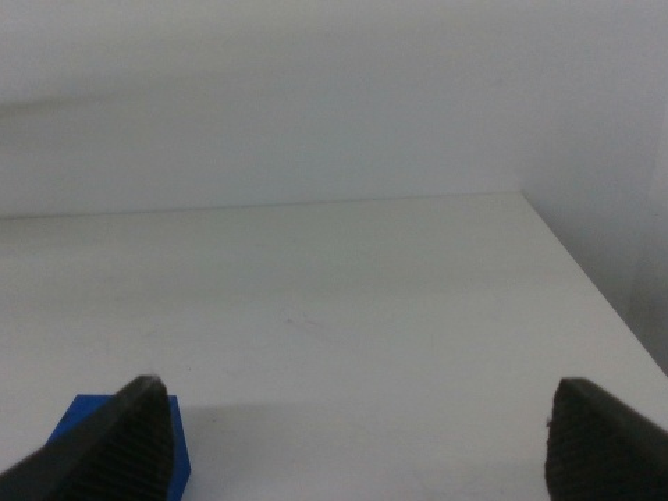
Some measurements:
Determine the distance from the surface at column 448, row 221 to the surface at column 56, row 82. I need it in cm. Answer in JSON.
Answer:
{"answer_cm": 39.8}
Looking at this photo, is the surface at column 56, row 82 farther from the camera than the surface at column 394, row 480? Answer in JSON.
Answer:
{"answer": true}
What's the camera depth reading for the surface at column 610, row 375 in cm? Answer in JSON.
Answer:
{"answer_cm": 38.8}
For this image, is the camera closer to the surface at column 448, row 221 or not, when compared with the surface at column 521, row 441? Answer in JSON.
Answer:
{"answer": false}
Checking: how far is the surface at column 25, row 149 from my camera right now in cm? Answer in JSON.
Answer:
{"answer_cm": 62.7}
What is the Euclidean distance between the surface at column 521, row 441 and the surface at column 394, row 480 in cm? Answer in JSON.
Answer:
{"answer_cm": 7.4}
I'd like the distance from the camera to the surface at column 153, row 123. I need it in cm. Answer in JSON.
Answer:
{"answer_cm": 61.9}
